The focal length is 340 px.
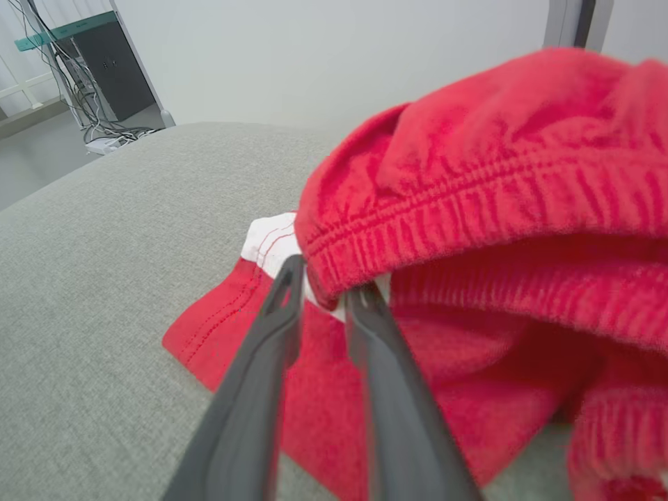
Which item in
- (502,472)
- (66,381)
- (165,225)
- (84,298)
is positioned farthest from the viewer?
(165,225)

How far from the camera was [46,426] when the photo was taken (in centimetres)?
14.7

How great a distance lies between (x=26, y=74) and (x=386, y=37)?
2528 mm

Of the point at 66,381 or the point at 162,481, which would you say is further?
the point at 66,381

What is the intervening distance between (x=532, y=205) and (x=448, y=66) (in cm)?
54.1

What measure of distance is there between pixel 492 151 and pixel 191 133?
1.565 feet

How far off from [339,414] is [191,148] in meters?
0.37

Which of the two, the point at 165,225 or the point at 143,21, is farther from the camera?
the point at 143,21

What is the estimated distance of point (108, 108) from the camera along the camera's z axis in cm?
171.1

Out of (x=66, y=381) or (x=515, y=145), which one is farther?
(x=66, y=381)

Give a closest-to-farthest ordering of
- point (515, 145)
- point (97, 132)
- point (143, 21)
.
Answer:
point (515, 145) < point (143, 21) < point (97, 132)

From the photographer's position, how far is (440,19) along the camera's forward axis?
47.8 centimetres

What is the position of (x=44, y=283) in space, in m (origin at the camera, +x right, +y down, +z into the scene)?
(-0.203, 0.023, 0.229)

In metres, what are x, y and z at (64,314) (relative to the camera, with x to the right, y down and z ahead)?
(-0.164, 0.039, 0.200)

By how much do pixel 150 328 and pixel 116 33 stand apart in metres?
2.11

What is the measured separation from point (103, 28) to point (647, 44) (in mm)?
2090

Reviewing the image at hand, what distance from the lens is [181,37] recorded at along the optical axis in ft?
2.57

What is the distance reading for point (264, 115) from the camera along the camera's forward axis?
2.617ft

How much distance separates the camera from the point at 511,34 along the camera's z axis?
0.45 m

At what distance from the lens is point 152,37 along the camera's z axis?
0.84 meters

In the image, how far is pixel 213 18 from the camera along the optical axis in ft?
2.29

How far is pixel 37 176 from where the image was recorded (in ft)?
5.66

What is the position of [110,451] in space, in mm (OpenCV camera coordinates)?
(-91, 82, 133)
